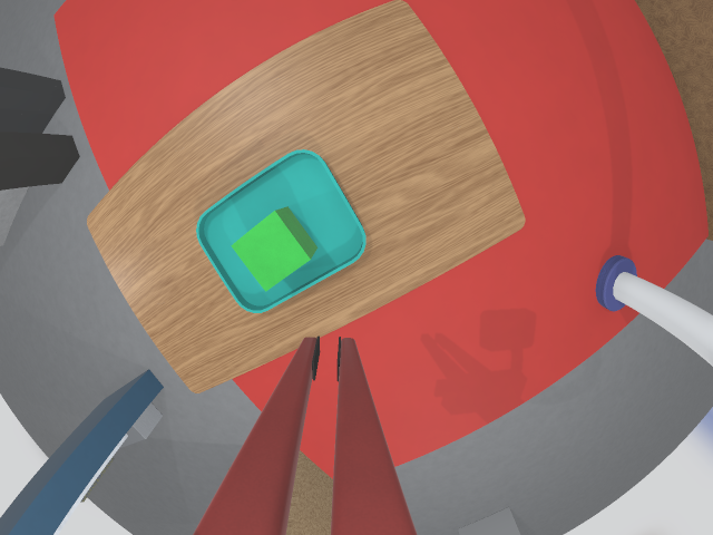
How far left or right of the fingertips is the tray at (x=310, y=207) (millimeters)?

37 mm left, roughly.

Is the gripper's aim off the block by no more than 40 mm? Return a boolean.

False

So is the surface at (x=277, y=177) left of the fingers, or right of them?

Going by the photo, left.

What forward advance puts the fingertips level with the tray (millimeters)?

Approximately 218 mm.

